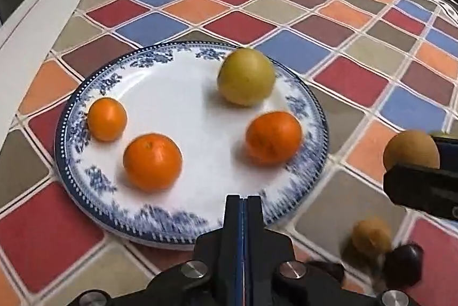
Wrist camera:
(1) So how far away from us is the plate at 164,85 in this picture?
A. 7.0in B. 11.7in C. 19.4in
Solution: B. 11.7in
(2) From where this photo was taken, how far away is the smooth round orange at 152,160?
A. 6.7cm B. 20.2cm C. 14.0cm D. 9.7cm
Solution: B. 20.2cm
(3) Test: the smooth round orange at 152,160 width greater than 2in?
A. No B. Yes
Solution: A. No
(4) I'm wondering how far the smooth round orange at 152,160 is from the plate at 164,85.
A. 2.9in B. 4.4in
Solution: B. 4.4in
